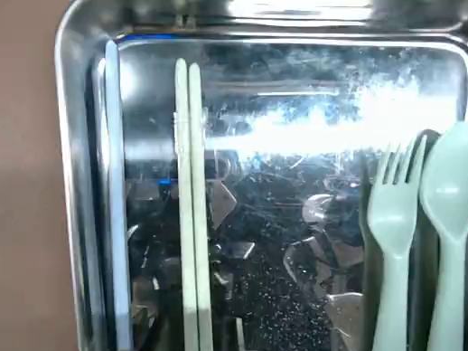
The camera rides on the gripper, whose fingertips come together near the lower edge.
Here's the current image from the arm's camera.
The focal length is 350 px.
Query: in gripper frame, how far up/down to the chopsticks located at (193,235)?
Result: 4.3 cm up.
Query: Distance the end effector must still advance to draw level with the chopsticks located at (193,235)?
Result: 1.1 cm.
